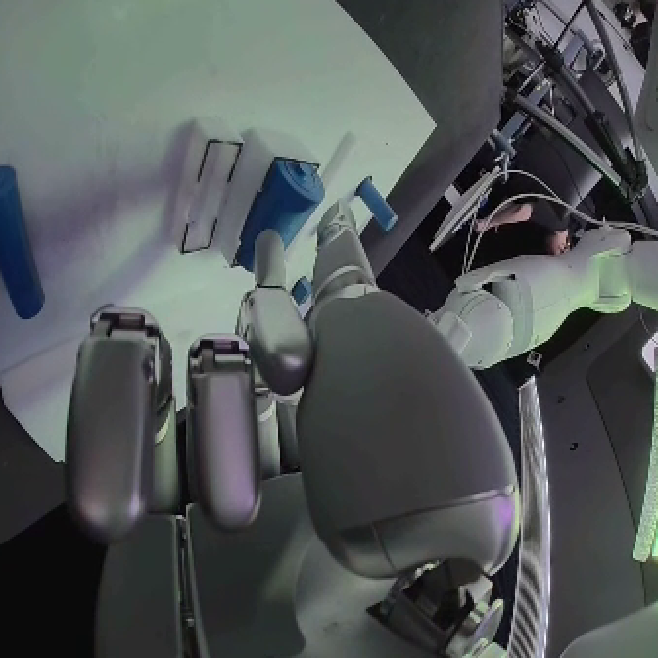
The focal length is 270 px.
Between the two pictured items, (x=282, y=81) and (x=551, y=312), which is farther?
(x=551, y=312)

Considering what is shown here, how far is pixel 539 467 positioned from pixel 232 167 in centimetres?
283.8

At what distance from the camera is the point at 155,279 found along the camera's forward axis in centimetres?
13.6

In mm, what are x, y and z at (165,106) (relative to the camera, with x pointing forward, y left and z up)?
(75, 62, 68)

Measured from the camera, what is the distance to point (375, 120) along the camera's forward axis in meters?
0.18

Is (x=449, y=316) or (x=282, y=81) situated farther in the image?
(x=449, y=316)

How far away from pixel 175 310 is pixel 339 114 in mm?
159

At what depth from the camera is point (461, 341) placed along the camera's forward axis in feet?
0.98

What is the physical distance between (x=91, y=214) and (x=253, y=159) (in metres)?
0.08

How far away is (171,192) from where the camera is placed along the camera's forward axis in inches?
4.15

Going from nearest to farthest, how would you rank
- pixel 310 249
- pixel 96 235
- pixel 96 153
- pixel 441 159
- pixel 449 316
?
pixel 96 153 → pixel 96 235 → pixel 310 249 → pixel 449 316 → pixel 441 159

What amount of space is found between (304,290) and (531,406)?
3.09 metres

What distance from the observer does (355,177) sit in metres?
0.22

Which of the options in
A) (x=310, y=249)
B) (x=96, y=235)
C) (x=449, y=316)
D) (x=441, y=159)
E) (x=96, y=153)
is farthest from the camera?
(x=441, y=159)

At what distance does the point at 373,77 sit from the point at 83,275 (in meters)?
0.19

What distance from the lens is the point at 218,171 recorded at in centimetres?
10.5

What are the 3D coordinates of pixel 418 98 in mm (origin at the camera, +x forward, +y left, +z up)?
(201, -84, 170)

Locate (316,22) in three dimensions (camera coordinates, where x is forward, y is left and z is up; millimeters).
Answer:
(90, 5, 114)

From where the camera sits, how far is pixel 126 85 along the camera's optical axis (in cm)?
5.8

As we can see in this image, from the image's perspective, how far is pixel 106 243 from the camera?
0.306 ft

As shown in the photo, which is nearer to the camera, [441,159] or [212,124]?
[212,124]

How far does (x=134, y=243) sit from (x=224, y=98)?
71mm

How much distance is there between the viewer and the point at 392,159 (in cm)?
25.2
